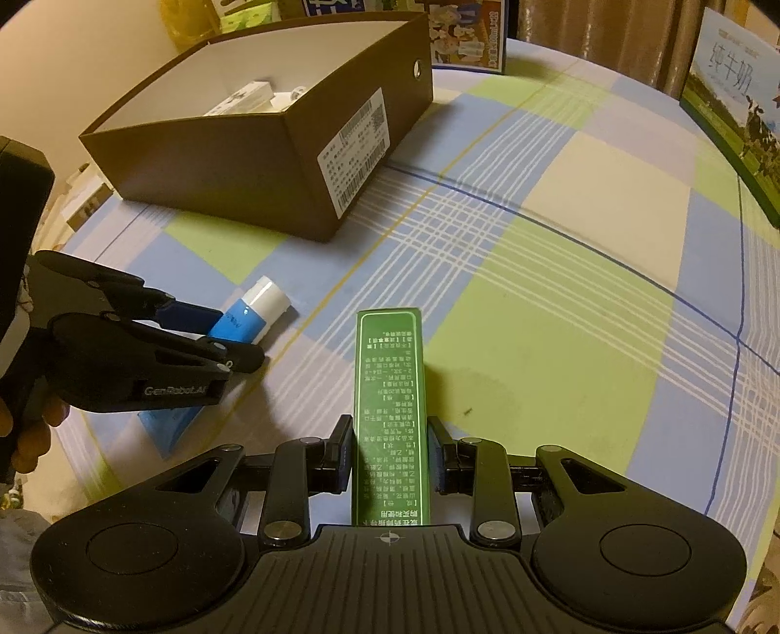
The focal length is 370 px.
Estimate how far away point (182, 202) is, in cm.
30.6
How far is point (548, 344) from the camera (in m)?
0.215
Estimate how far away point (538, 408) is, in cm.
19.6
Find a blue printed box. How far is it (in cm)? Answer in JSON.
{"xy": [463, 34], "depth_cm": 34.6}
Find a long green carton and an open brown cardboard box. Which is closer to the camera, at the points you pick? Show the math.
Long green carton: at (390, 381), depth ≈ 13.8 cm
Open brown cardboard box: at (273, 161), depth ≈ 20.7 cm
Compare the depths: 13.8 < 20.7
Closer to the camera: long green carton
